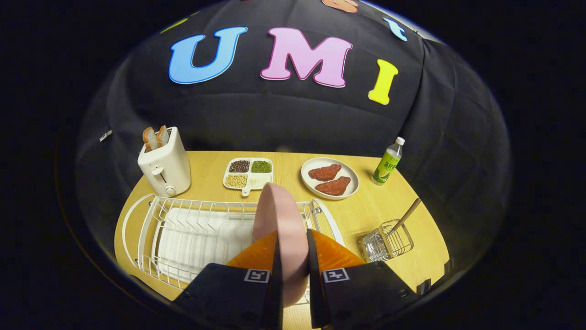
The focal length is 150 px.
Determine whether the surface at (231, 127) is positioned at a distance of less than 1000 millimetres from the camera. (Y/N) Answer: Y.
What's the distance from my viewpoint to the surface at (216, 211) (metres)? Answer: 0.331 metres.
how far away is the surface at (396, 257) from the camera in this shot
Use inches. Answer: 10.4 inches.
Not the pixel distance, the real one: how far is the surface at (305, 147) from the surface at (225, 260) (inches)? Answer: 23.3 inches.
